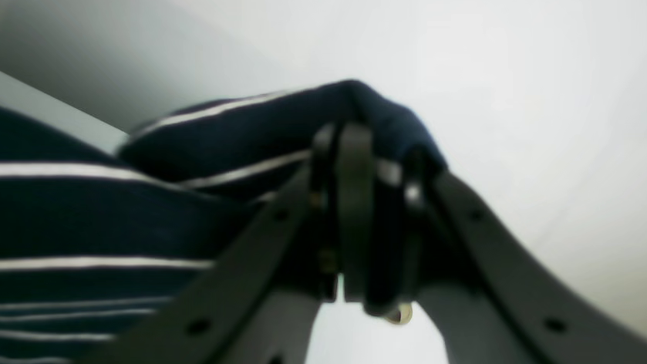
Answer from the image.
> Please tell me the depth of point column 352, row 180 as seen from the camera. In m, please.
0.093 meters
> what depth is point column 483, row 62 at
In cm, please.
51.5 centimeters
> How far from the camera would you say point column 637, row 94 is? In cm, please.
49.1 centimeters
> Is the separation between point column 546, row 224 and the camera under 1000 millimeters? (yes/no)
yes
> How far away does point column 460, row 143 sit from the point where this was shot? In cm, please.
58.7 centimeters
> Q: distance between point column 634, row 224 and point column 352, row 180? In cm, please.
69.8 centimeters
